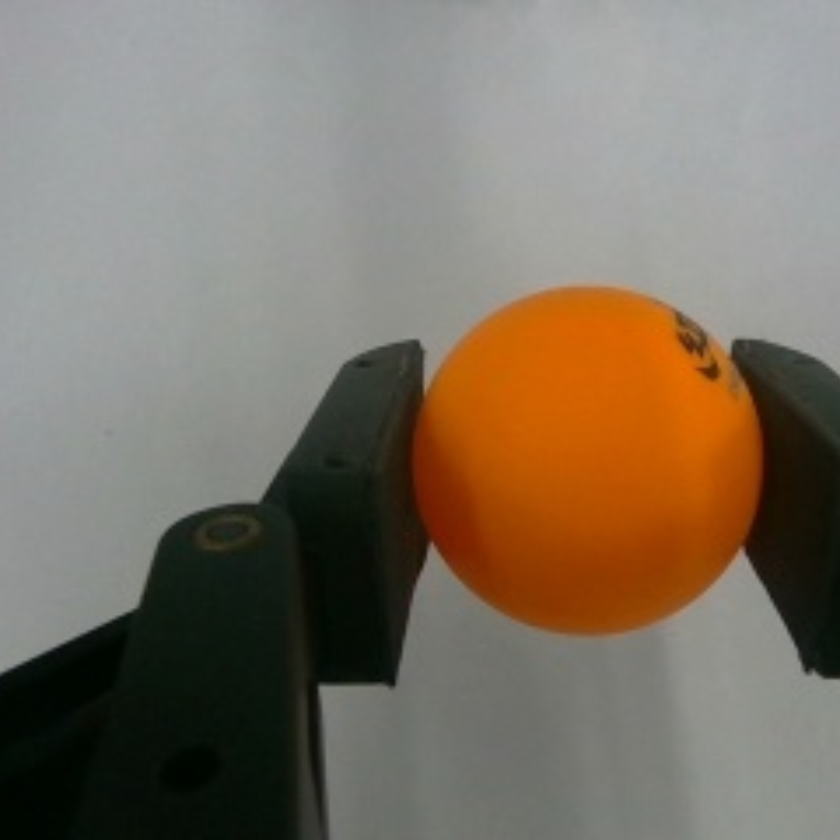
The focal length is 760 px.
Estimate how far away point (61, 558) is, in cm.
17.0
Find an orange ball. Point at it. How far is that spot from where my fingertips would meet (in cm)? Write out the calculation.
Where the fingertips would meet: pixel (583, 464), depth ≈ 11.2 cm
Orange ball: pixel (589, 435), depth ≈ 8.1 cm
Ahead = object depth - fingertip depth = 8.1 - 11.2 = -3.1 cm
Right of the fingertips ≈ -0.2 cm
Down from the fingertips ≈ -0.5 cm
Straight-line distance = √(ahead² + right² + down²) = √((-3.1)² + (-0.2)² + (-0.5)²) = 3.1 cm
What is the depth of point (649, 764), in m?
0.15
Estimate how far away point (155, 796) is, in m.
0.05
